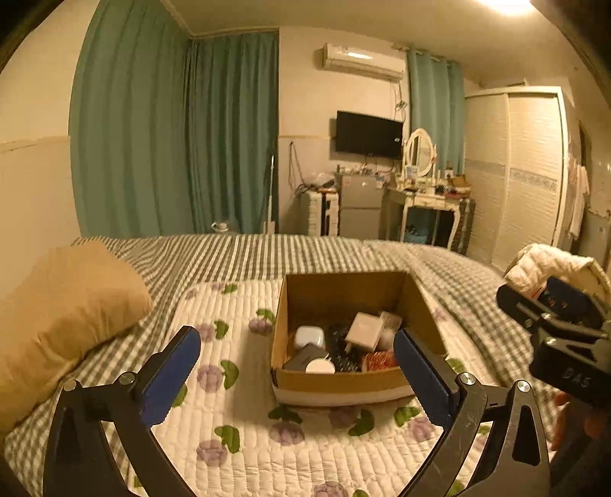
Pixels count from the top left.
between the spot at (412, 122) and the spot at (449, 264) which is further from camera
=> The spot at (412, 122)
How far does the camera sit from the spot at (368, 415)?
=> 0.27 m
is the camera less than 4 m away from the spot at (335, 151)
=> Yes
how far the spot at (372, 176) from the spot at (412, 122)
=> 0.97 m
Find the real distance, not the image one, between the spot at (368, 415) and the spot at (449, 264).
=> 0.48 m
